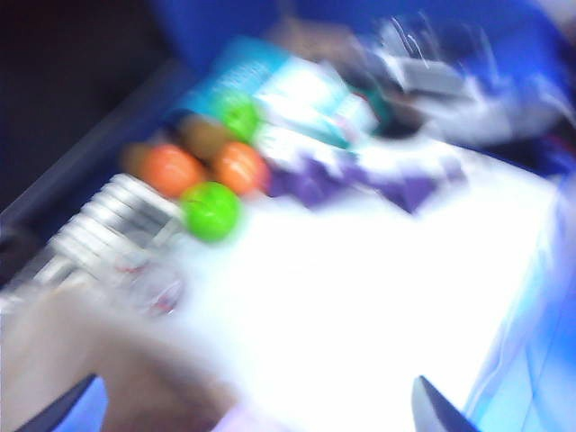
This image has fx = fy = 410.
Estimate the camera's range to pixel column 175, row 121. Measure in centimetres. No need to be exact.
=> 63 centimetres from the camera.
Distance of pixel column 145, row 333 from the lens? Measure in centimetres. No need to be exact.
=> The camera is 25 centimetres from pixel column 145, row 333.
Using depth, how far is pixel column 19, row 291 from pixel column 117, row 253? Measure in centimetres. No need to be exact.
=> That's roughly 13 centimetres.
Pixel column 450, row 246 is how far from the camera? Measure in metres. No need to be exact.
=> Roughly 0.51 metres from the viewpoint.
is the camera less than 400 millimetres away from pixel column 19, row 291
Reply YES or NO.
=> NO
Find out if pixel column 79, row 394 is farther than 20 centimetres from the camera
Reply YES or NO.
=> NO
